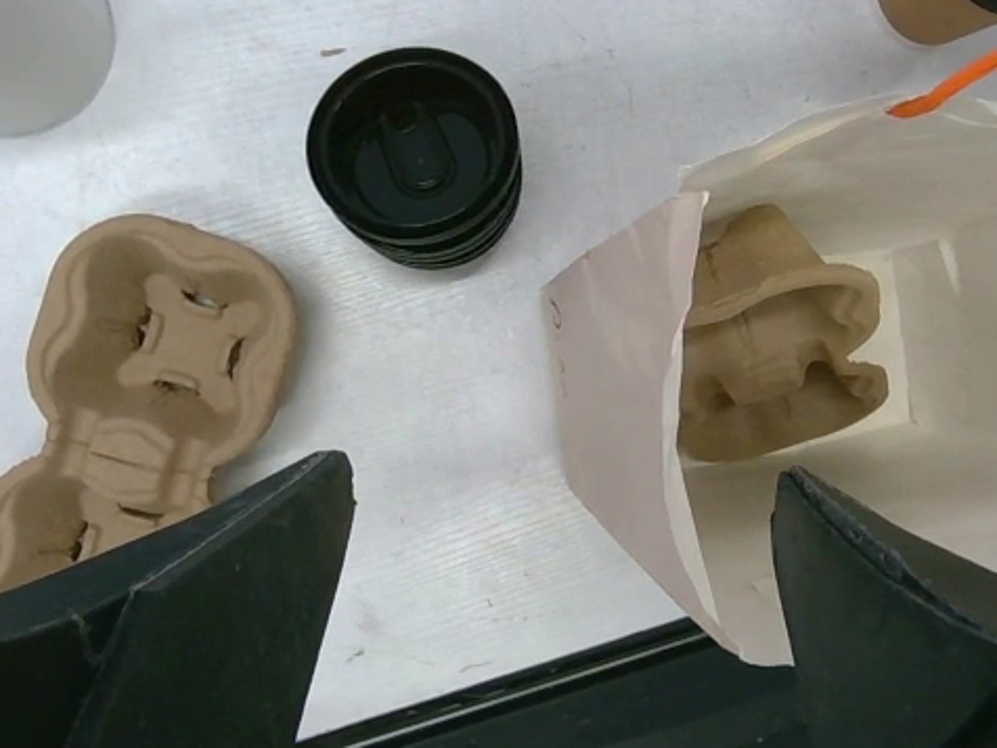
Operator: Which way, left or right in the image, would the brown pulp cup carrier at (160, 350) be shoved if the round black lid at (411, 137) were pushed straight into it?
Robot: left
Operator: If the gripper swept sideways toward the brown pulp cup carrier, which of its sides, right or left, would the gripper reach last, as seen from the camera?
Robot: left
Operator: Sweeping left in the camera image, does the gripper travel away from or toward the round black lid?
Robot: toward
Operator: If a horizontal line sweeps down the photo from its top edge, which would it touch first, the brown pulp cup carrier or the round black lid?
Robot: the round black lid
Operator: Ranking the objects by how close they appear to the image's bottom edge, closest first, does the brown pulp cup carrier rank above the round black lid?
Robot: yes
